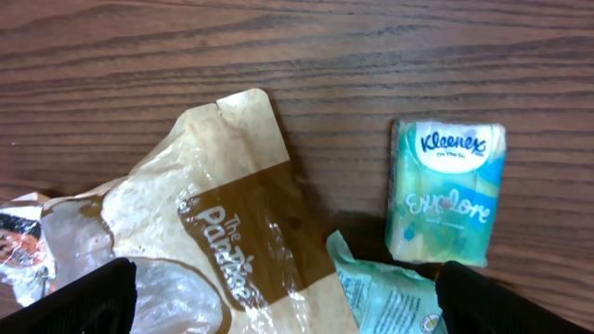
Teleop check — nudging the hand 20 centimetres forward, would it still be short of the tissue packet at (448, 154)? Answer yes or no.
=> no
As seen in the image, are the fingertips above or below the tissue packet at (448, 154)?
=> below
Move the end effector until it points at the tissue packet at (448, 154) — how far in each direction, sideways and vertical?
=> 7.6 centimetres right, 1.5 centimetres up
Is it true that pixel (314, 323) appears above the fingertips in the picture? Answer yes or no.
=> no
